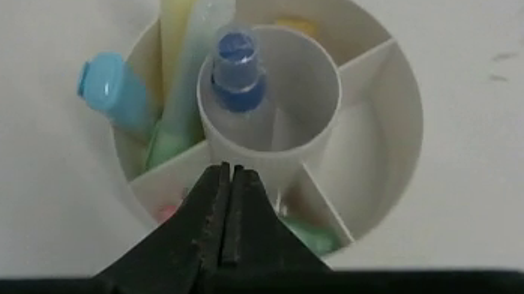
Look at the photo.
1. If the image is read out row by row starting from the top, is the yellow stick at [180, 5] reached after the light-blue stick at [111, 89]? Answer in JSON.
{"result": "no"}
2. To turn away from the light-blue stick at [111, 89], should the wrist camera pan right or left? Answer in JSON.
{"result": "right"}
